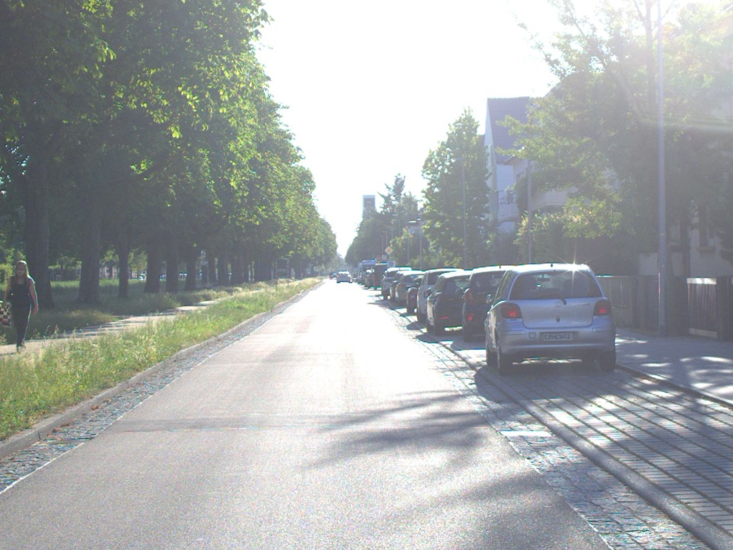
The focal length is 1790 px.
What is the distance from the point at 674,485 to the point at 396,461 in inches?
103

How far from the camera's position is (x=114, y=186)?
202 feet

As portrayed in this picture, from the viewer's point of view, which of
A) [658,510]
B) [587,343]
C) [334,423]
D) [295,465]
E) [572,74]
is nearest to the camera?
[658,510]

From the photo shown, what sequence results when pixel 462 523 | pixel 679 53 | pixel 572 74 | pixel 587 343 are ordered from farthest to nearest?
pixel 572 74 → pixel 679 53 → pixel 587 343 → pixel 462 523

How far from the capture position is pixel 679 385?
21.9m

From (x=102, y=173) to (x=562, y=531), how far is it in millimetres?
45071

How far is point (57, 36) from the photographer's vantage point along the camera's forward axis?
28.7 metres

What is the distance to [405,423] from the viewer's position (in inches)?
701

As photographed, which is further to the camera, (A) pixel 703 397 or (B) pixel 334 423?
(A) pixel 703 397

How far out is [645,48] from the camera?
134ft

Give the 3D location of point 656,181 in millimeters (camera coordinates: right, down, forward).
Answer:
(6516, -2090, 40378)

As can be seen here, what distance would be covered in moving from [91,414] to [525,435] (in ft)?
16.9

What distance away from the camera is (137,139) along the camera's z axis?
55193mm

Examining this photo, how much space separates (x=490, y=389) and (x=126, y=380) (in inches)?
188

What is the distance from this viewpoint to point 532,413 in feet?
63.8

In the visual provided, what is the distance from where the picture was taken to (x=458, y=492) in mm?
12081

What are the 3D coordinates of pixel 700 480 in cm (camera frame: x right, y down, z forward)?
(235, 143, 1260)

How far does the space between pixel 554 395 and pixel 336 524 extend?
37.2 ft

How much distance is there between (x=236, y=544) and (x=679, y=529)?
2.63 metres

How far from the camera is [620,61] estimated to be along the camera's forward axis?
41.2 meters

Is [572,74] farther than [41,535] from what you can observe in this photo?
Yes

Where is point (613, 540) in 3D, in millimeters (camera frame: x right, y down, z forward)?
(1365, 1453, 9891)

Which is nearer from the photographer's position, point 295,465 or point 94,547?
point 94,547
